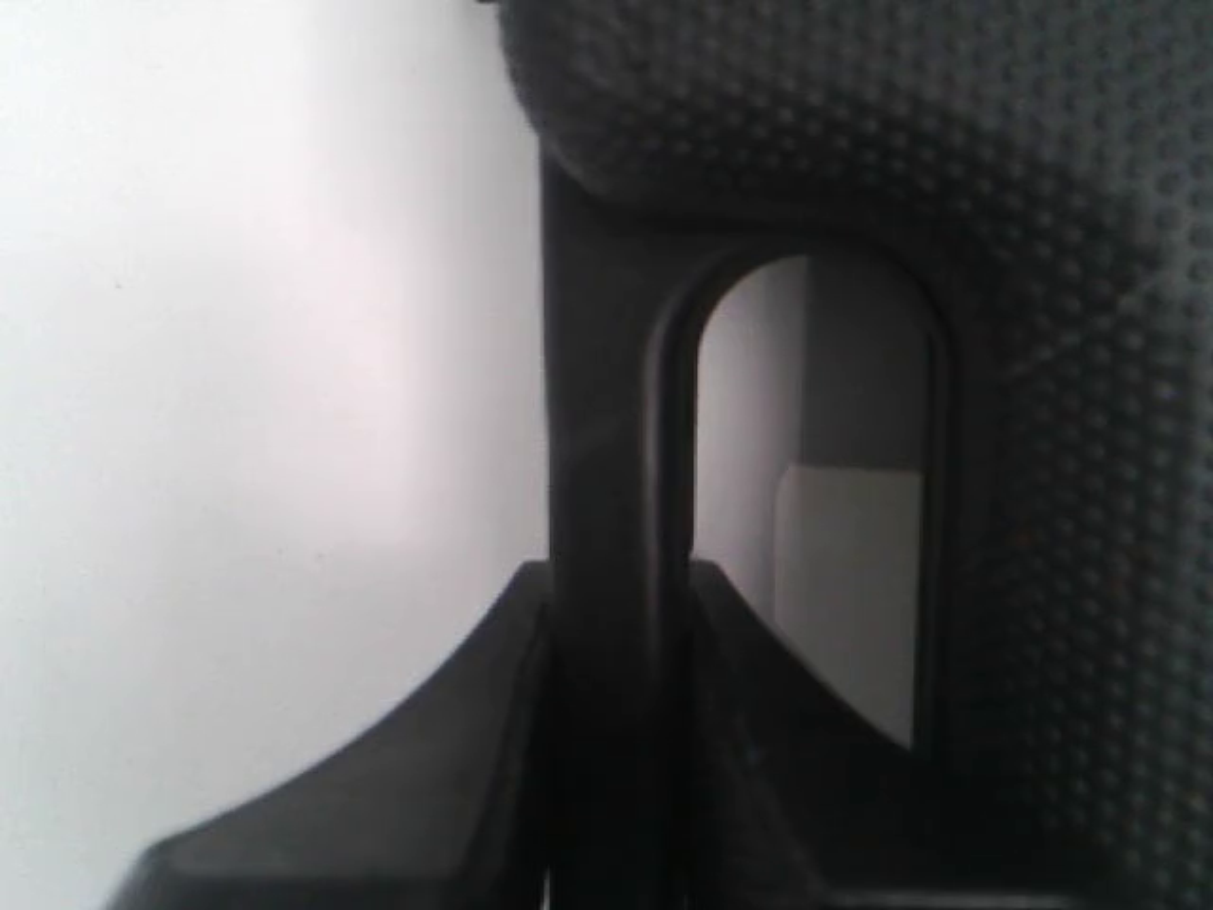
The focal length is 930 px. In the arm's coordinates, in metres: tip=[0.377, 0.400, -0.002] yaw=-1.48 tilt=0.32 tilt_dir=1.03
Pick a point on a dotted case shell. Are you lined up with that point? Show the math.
Dotted case shell: at (1062, 228)
Spot straight below the gripper: (616, 680)
Error right in the image ≈ 0.039 m
Error up in the image ≈ 0.057 m
Image right, in the arm's axes = (cos(yaw), sin(yaw)) = (cos(-1.48), sin(-1.48)) = (0.091, -0.996)
Image up, in the arm's axes = (-sin(yaw), cos(yaw)) = (0.996, 0.091)
Move = error right · image right + error up · image up = 0.039 · (0.091, -0.996) + 0.057 · (0.996, 0.091) = (0.060, -0.034) m
Goal = tip + move = (0.377, 0.400) + (0.060, -0.034) = (0.437, 0.366) m
Length of the move = √(0.060² + (-0.034)²) = 0.069 m
Lined up (within 0.02 m)? 0.069 ≥ 0.02, so no
